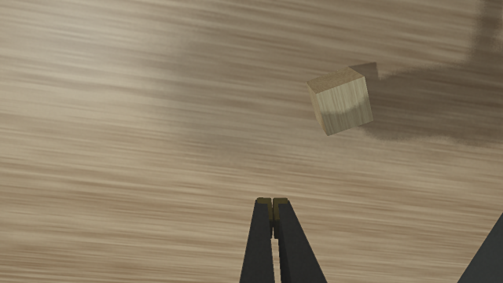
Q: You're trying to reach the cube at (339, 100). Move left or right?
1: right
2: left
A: 1
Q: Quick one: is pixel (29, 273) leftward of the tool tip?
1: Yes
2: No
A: 1
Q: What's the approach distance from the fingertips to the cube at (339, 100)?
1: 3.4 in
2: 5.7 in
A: 1
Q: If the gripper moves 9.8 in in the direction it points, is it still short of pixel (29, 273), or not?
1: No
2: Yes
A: 1
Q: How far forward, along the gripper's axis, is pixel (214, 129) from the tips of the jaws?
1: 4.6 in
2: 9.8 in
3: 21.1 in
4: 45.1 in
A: 1
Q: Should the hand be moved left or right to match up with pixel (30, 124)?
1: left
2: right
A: 1
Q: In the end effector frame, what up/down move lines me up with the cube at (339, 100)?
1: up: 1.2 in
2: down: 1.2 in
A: 1
